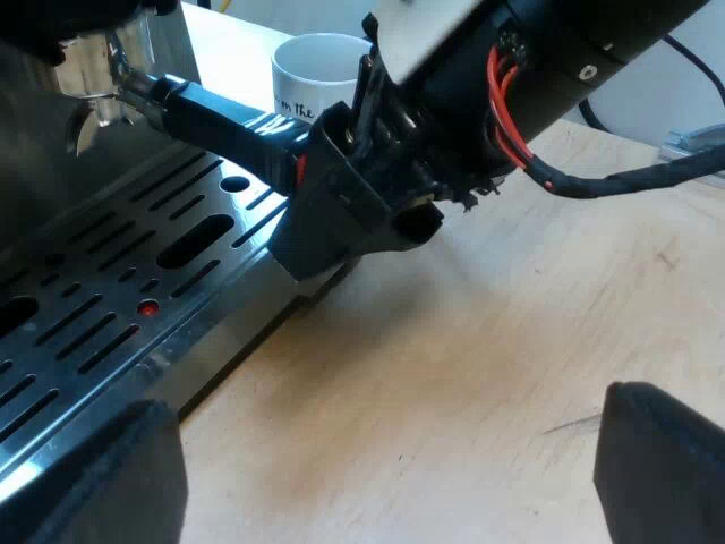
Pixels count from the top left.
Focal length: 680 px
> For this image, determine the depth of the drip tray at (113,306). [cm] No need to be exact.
The z-distance from the camera to the drip tray at (113,306) is 36 cm.
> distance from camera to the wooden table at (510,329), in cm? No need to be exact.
The distance between the lens and the wooden table at (510,329) is 44 cm.
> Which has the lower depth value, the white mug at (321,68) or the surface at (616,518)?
Between the surface at (616,518) and the white mug at (321,68), the nearer to the camera turns out to be the surface at (616,518).
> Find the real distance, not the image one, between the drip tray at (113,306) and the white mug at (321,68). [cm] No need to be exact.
A string stretched from the drip tray at (113,306) to the white mug at (321,68) would measure 27 cm.
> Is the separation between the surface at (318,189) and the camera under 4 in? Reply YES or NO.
NO
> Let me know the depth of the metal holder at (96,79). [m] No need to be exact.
In camera coordinates, the metal holder at (96,79) has a depth of 0.31 m.
